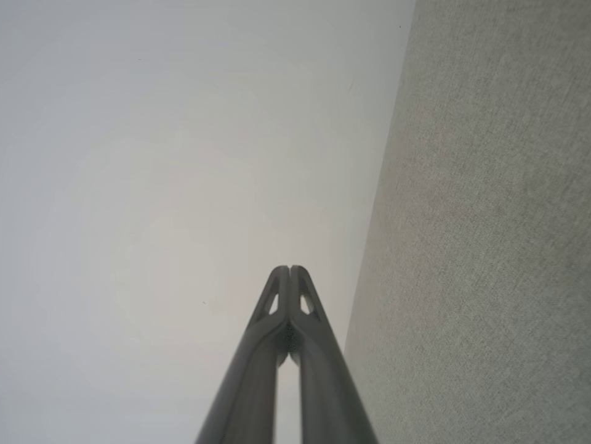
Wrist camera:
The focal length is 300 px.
how far is point <586, 398> from point <538, 69> in real life
1: 96 millimetres 2: 147 millimetres
=> 2
Find out if point <460, 231> is farther than 100 millimetres from the camera
1: Yes 2: No
=> 1
Work out how far point <586, 398> is from the camera's viewpoint.
1: 61 millimetres 2: 121 millimetres 3: 469 millimetres 4: 238 millimetres
=> 2
From the camera's point of view, is point <538, 381> more than 60 millimetres away?
1: Yes 2: No
=> 1
Which is closer: point <389, 335>, point <536, 267>?
1: point <536, 267> 2: point <389, 335>
=> 1
